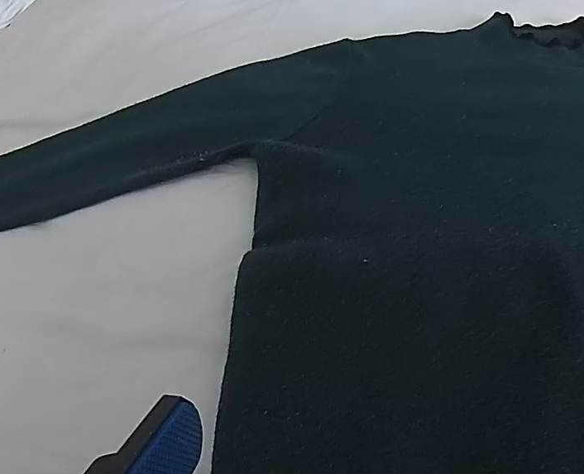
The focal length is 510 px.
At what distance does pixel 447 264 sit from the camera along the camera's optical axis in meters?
0.299

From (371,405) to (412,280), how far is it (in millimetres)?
85

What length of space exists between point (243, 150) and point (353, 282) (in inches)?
6.92

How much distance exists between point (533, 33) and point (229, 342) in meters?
0.487

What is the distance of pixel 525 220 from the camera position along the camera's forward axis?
12.44 inches

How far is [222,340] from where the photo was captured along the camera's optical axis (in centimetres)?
29.6

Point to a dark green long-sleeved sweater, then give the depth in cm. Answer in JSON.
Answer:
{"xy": [510, 318], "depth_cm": 26.3}

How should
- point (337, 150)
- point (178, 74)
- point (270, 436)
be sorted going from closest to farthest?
1. point (270, 436)
2. point (337, 150)
3. point (178, 74)

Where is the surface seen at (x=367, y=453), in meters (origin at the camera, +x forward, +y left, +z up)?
(0.225, -0.033, -0.103)

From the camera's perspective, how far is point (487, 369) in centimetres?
24.4

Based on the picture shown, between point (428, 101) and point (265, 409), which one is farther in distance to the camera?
point (428, 101)

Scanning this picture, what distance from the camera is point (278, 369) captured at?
0.877 feet

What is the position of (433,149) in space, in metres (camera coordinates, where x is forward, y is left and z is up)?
(0.385, -0.109, 0.070)

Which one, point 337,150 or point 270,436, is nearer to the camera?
point 270,436

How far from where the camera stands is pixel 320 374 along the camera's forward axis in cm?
26.0

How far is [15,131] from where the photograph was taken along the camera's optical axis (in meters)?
0.545

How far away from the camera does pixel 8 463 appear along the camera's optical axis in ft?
0.834

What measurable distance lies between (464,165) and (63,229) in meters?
0.327
